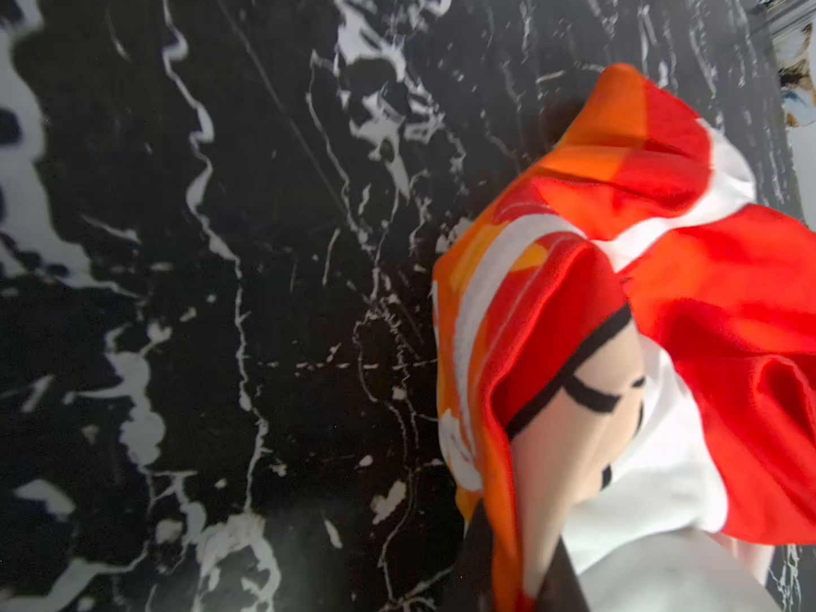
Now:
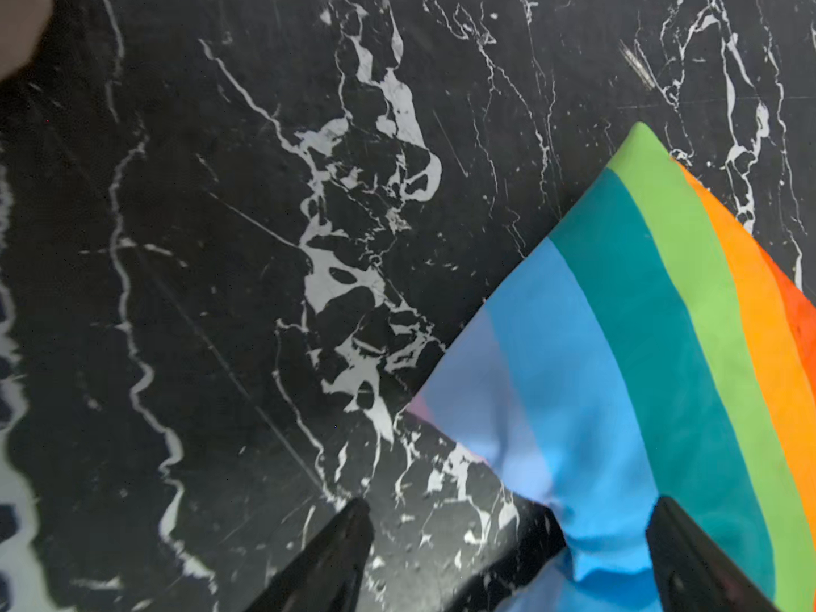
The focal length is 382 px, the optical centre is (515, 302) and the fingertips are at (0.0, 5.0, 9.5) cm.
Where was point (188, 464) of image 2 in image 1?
[218, 146]
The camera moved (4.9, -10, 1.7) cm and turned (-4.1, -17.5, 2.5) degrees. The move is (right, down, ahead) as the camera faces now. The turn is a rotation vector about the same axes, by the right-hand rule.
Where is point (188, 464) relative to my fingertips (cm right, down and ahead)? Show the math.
Match in image 1: (218, 146)
Lens distortion: small
With the camera's turn undone = (218, 146) rotated by (4.1, 17.5, -2.5) degrees = (362, 151)
Disparity in y = 151 − 464 = -313 px
Pixels from centre = 151 − 302 = -151 px
Depth = (focal length × move down − pixels from centre × move ahead) / disparity = (382 × (-10) − (-151) × 1.7) / (-313) = (-3820 − (-256.7)) / (-313) = -3563.3 / (-313) = 11.4 cm
Right of the camera ≈ -9.8 cm
Down from the camera ≈ 4.5 cm
From the fingertips = (right, down, depth) − fingertips = (-9.8, 4.5, 11.4) − (0.0, 5.0, 9.5) = (-9.8, -0.5, 1.9) cm
Between the fingers? no
